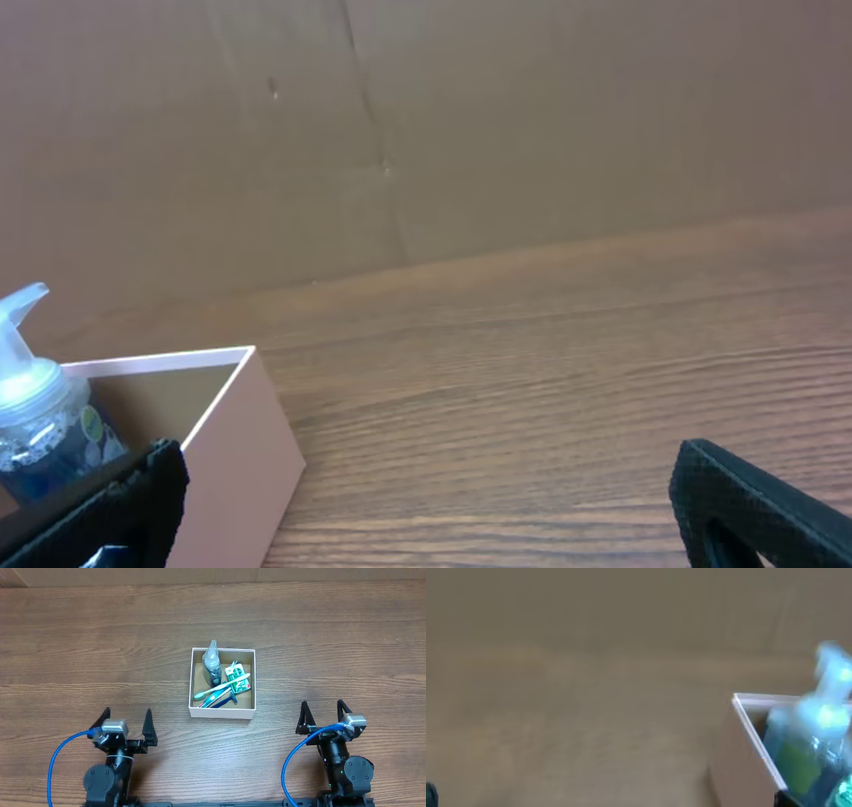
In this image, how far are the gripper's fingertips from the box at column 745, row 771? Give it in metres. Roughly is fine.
0.23 meters
